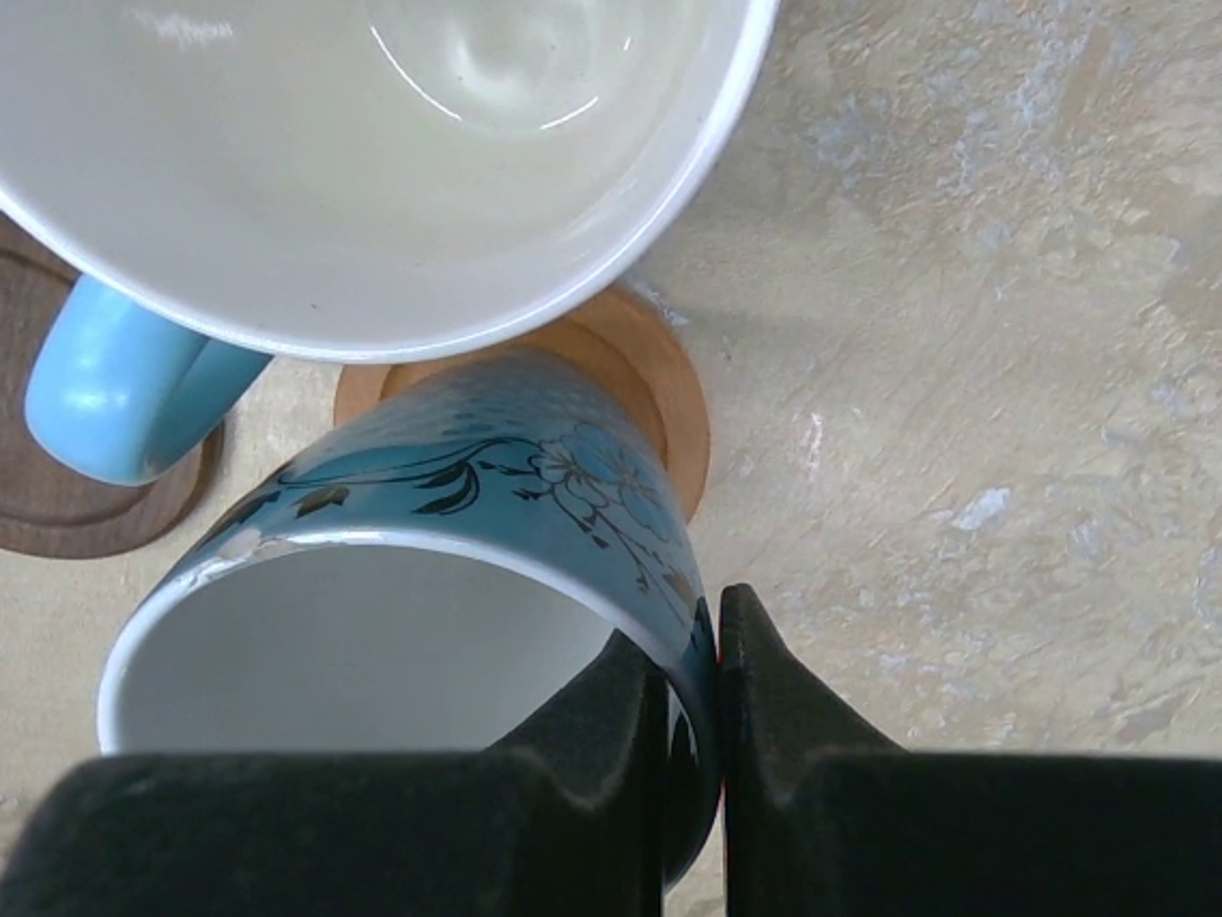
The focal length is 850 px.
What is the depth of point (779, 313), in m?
0.197
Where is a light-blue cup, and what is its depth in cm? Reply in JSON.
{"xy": [452, 519], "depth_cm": 10.0}
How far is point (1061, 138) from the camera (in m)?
0.180
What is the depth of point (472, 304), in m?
0.090
